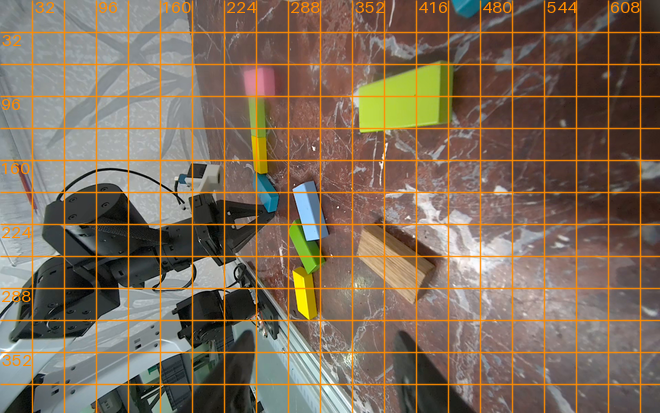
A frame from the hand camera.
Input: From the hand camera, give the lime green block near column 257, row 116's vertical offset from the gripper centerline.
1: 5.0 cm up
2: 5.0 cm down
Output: 1
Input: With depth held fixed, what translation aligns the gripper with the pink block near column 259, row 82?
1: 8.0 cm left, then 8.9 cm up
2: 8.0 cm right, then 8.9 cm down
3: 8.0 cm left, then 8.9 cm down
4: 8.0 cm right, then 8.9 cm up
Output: 1
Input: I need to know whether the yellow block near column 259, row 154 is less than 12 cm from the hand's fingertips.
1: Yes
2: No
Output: 2
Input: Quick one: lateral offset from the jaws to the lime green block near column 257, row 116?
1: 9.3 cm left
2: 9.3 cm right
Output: 1
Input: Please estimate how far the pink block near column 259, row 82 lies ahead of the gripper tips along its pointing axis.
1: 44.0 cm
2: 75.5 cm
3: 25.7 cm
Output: 3
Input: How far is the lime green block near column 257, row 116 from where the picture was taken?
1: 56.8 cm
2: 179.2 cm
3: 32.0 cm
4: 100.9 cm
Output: 3
